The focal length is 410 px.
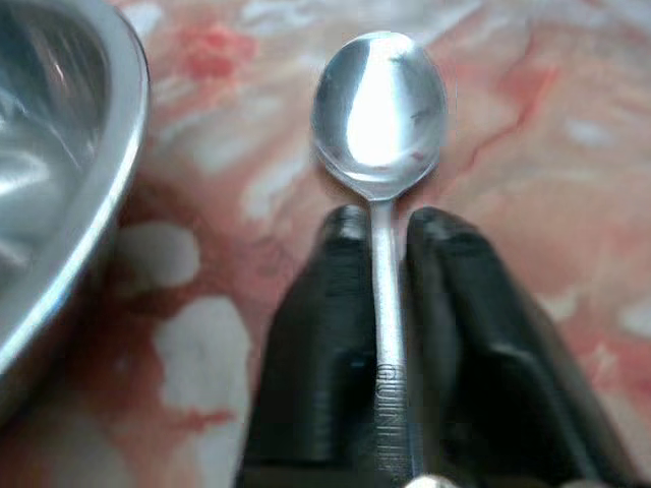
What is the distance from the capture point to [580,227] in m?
0.109

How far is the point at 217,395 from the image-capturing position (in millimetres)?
84

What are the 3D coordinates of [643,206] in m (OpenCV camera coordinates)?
(0.088, -0.008, 0.111)

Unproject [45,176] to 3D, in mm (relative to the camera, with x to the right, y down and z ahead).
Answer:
(-77, -16, 114)

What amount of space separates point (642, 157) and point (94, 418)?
16.0 centimetres

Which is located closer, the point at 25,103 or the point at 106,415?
the point at 106,415

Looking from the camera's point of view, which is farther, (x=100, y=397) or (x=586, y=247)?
(x=586, y=247)

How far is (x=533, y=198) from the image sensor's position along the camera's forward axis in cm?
11.4

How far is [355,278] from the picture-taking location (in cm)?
6.7

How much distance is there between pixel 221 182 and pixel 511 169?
85 mm

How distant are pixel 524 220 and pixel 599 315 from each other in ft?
0.097

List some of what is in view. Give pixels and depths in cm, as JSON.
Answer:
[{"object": "spoon", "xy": [378, 113], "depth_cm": 12.5}]

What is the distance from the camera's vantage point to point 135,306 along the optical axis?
0.318ft

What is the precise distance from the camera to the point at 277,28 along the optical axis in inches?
6.82

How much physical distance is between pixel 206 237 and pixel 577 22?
17.1 cm

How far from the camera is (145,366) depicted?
88mm

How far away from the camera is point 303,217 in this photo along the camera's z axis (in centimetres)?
11.0
